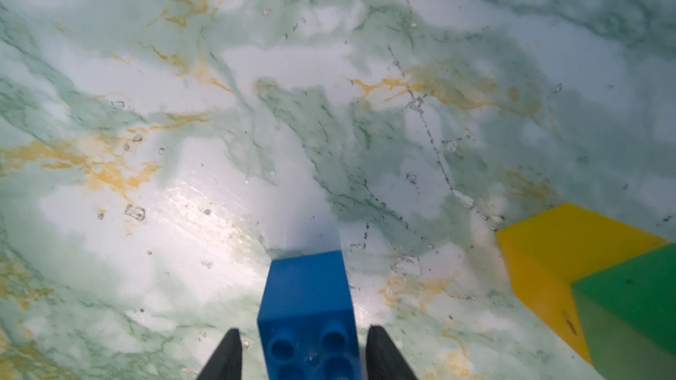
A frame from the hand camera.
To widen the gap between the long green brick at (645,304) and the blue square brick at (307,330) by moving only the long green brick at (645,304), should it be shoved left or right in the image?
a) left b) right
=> b) right
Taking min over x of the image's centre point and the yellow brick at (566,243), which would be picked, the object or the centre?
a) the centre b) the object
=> a) the centre
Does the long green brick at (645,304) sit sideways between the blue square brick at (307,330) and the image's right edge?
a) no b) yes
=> b) yes
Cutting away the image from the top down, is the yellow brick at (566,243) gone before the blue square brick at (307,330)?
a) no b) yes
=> b) yes
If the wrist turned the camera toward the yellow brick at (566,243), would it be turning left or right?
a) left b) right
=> b) right
